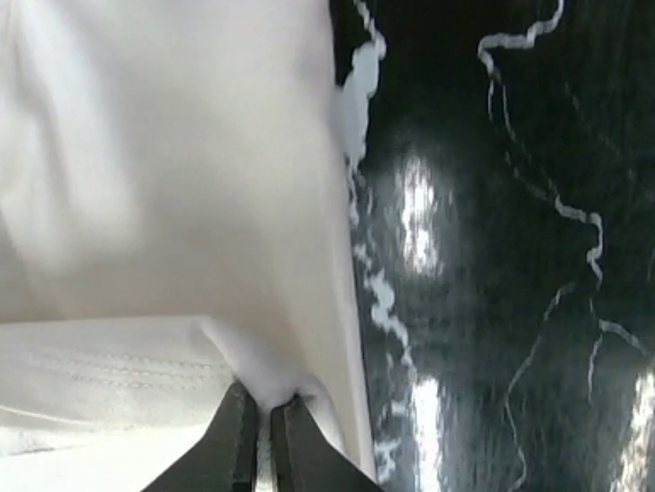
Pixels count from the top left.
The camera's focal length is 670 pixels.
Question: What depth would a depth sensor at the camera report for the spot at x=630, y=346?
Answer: ~0.190 m

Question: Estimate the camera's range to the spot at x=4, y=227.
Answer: ~0.174 m

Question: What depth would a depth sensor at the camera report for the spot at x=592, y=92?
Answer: ~0.154 m

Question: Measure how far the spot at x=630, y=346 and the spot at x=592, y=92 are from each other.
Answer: ~0.076 m

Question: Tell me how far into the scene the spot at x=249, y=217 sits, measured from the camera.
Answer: ~0.173 m

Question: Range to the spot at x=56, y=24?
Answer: ~0.151 m

